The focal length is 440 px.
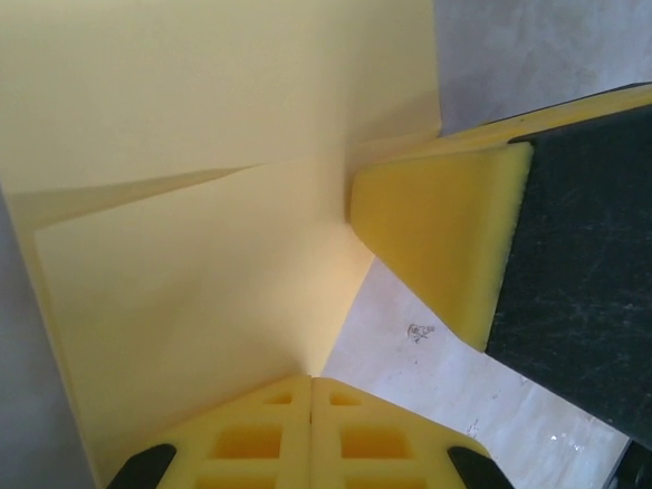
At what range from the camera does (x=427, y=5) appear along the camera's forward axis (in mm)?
105

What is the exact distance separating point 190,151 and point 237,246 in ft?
0.062

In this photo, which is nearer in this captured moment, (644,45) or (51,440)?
(51,440)

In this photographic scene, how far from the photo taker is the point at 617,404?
0.063 m

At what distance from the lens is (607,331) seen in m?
0.061

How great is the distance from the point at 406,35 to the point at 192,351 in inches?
3.28

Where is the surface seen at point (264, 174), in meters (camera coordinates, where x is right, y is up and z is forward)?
(-0.012, 0.013, 0.082)

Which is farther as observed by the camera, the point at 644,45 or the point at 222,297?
the point at 644,45

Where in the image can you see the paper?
[203, 124]

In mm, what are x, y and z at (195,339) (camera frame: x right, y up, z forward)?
(-23, -17, 78)

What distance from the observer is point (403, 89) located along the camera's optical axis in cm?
10.4

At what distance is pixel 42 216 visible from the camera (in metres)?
0.060

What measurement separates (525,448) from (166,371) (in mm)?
170

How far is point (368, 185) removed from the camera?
0.091 metres

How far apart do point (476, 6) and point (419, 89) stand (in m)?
0.034

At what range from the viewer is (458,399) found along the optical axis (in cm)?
14.5

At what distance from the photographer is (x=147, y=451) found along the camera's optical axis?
6.2 cm
